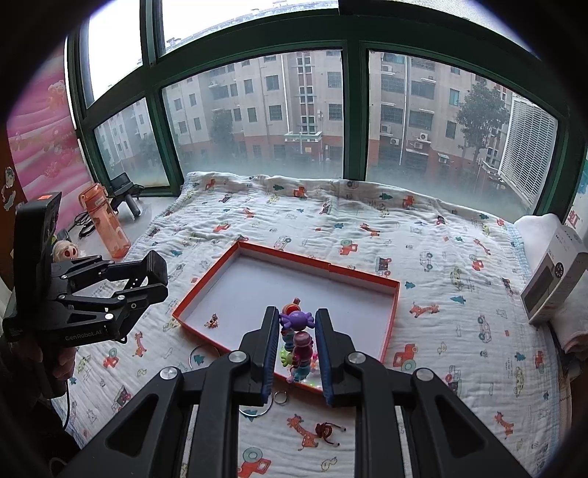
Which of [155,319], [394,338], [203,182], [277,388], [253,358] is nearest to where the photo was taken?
[253,358]

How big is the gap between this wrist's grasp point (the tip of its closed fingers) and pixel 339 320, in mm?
201

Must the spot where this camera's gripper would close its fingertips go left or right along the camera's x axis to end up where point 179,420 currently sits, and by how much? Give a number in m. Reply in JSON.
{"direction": "left", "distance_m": 0.038}

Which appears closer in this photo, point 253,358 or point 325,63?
point 253,358

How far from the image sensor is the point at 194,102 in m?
0.516

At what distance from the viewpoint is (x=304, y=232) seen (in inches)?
18.47

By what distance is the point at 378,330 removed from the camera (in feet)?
0.956

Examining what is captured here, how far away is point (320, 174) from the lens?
57.5 centimetres

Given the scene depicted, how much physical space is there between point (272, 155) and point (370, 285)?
0.440 metres

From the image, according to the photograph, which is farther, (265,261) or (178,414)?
(265,261)

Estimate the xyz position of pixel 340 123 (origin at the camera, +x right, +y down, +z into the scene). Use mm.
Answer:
(108, -312, 466)

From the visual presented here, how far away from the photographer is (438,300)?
0.315 meters

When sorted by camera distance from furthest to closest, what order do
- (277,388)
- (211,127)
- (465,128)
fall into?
(211,127), (465,128), (277,388)

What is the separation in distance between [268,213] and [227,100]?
0.350m

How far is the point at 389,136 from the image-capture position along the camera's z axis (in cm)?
44.6

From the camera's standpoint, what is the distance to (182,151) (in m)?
0.645

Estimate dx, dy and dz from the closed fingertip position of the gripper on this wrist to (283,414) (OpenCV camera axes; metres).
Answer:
(-0.015, 0.154, 0.091)

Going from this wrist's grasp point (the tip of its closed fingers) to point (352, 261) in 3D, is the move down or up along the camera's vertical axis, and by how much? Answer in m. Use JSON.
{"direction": "up", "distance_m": 0.024}

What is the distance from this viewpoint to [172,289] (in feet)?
1.247

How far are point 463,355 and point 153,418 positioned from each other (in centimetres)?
36.0

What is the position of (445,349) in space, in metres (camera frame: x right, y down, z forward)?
(0.217, 0.137, 0.251)

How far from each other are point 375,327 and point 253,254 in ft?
0.831

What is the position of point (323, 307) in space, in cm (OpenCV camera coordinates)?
(4.2, 7.9, 33.2)

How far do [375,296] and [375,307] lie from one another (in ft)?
0.073

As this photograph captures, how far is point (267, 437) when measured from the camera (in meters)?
0.198

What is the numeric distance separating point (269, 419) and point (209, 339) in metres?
0.130
